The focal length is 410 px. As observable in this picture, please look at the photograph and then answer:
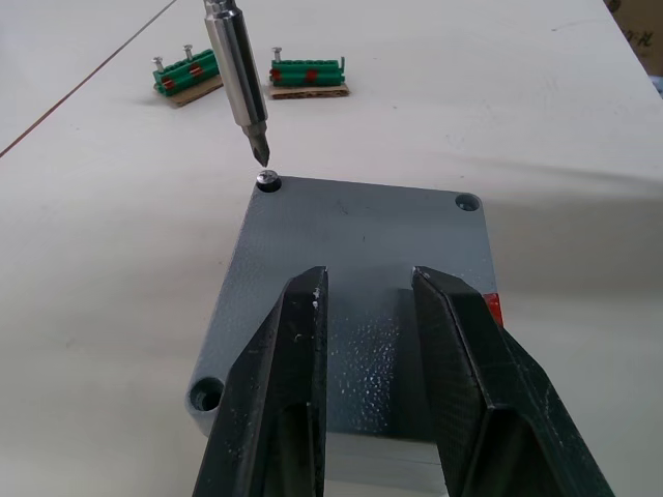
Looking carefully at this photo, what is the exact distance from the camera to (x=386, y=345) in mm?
95

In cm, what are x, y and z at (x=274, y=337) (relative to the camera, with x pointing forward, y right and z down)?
(7.0, -1.0, 1.5)

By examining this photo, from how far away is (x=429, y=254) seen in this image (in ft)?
0.37

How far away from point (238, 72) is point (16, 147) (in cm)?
21.2

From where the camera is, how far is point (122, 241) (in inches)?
7.50

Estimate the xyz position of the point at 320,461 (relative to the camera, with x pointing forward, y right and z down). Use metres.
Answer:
(0.064, -0.002, 0.034)

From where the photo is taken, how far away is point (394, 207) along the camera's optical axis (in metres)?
0.12

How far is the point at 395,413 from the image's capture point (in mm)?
85

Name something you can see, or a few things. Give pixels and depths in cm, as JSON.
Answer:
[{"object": "lid", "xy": [363, 260], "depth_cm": 11.1}, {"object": "screw", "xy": [267, 179], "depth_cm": 12.5}]

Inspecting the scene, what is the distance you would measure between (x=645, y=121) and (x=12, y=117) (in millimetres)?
407

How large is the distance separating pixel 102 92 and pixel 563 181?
0.30 m

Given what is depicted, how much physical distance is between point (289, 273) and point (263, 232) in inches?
0.64

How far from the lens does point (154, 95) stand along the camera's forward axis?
0.888ft

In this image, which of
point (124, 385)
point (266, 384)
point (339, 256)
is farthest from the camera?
point (124, 385)

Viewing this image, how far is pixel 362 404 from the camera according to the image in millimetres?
86

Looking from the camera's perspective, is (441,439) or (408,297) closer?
(441,439)

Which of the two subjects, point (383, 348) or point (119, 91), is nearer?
point (383, 348)

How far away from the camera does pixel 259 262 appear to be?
0.362 feet
